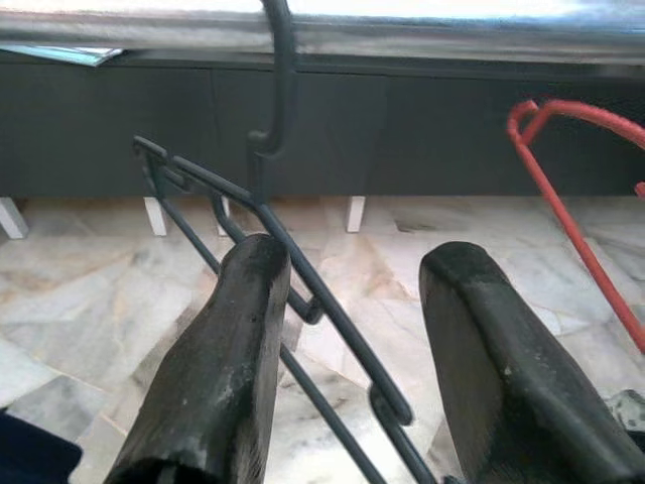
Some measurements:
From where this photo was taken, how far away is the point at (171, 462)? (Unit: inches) 2.4 inches
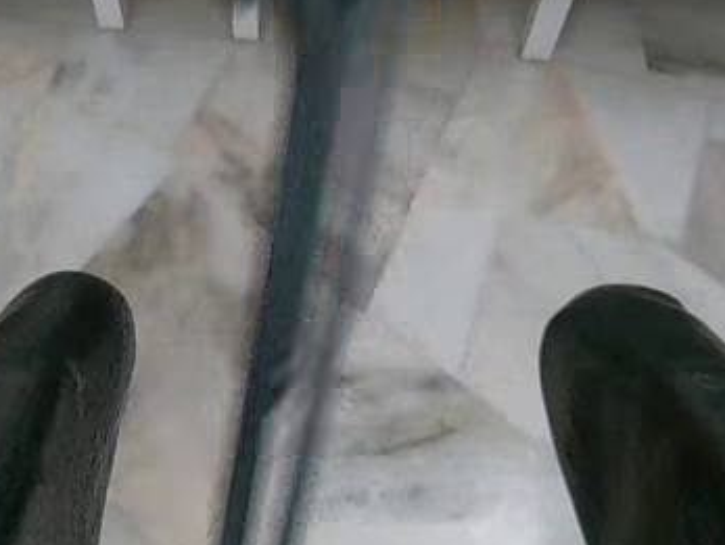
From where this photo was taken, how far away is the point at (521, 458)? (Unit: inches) 33.7 inches
